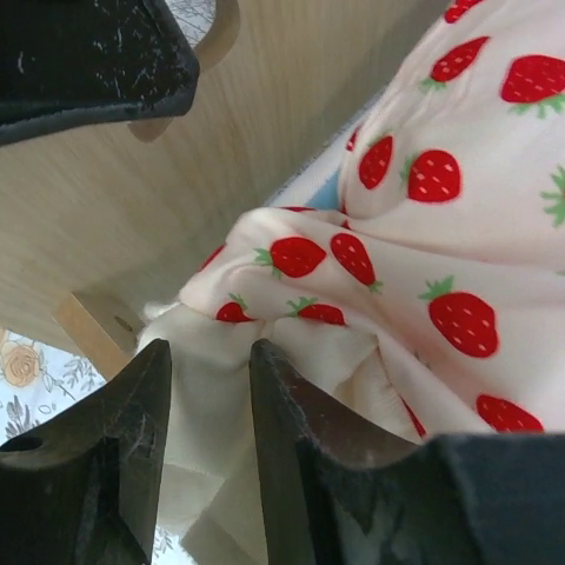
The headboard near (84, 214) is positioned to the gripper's left.
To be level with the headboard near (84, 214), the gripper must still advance 2 in.
